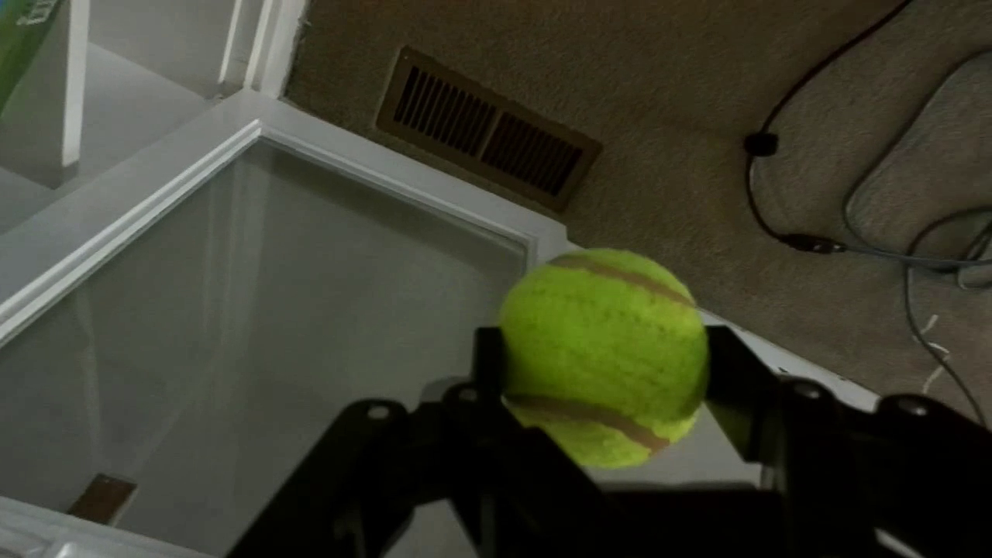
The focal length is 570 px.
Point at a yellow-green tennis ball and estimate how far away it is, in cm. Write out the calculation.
Location: (601, 322)
Opposite edges: (599, 250), (611, 467)
Span in pixels = sqrt((611 - 599)^2 + (467 - 250)^2) = 217 px
Actual span ≈ 6.0 cm
Distance = focal length * actual span / span in pixels = 570 * 6.0 / 217 = 15.8 cm
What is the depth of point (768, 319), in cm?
100.4
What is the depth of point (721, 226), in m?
0.93
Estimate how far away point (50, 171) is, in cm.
52.9
